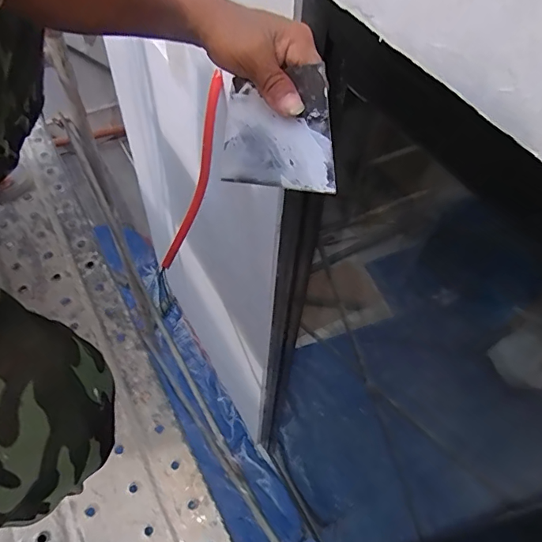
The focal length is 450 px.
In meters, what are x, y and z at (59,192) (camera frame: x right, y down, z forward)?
(-0.395, -0.147, 0.837)

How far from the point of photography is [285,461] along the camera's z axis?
2.378m

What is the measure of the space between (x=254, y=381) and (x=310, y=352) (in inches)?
43.40

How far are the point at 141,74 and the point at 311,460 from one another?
78.43 inches

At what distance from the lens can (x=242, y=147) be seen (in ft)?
1.412

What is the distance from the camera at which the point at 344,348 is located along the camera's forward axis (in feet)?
9.129

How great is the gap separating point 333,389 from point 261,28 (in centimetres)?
252.2

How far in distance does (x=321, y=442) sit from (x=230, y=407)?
55.9 centimetres

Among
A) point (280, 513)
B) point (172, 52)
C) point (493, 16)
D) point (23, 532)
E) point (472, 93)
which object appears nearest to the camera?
point (493, 16)

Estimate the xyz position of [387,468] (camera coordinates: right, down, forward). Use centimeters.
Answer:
(60.5, 102.3, 232.4)

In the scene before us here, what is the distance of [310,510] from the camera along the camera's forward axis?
7.293 ft

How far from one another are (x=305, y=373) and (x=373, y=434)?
0.521 metres

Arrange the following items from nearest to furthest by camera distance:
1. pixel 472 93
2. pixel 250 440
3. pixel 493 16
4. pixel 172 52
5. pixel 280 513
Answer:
pixel 493 16, pixel 472 93, pixel 172 52, pixel 280 513, pixel 250 440

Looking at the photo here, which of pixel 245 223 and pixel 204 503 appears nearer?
pixel 204 503

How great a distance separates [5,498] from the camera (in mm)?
227

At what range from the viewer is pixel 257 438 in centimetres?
247.3

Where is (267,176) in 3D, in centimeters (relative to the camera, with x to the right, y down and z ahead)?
(-0.3, -8.6, 41.0)

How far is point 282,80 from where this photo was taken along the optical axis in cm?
36.4

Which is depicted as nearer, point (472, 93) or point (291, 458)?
point (472, 93)

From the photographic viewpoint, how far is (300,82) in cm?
36.3

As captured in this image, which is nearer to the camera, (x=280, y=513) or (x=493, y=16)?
(x=493, y=16)

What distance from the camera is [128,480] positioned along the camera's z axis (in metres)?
0.540

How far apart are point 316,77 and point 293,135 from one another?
49mm
